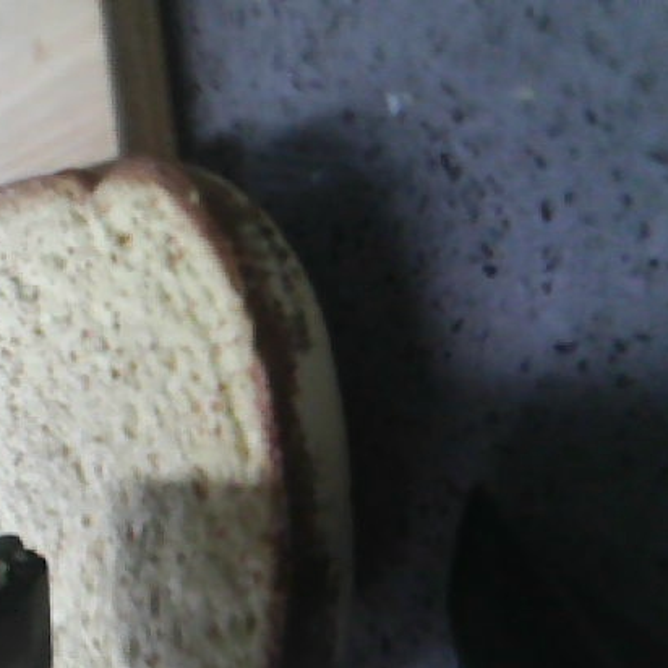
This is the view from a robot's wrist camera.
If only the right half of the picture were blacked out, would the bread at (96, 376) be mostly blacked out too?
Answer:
No
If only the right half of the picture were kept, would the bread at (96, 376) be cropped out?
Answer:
Yes
